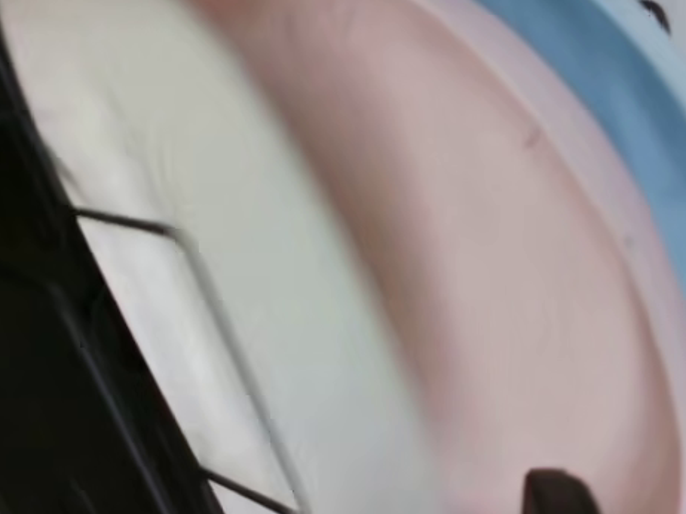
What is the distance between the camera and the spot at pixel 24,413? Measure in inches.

12.0 inches

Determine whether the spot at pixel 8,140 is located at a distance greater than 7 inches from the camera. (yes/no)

yes

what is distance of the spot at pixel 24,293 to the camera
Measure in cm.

30.3 centimetres

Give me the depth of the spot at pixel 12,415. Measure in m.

0.302 metres

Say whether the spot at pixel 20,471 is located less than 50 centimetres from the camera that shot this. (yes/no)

yes

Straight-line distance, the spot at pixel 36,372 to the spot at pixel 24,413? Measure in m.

0.014 metres

